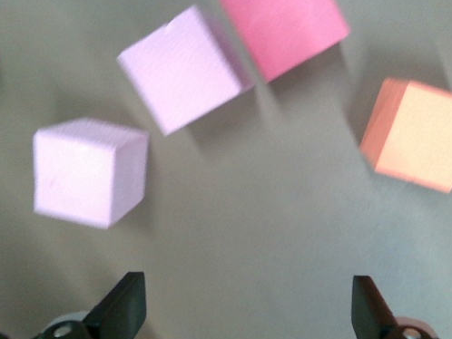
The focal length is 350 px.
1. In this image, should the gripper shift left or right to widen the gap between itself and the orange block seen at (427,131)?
left
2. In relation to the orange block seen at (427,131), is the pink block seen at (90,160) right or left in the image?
left
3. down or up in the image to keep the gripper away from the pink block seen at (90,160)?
down
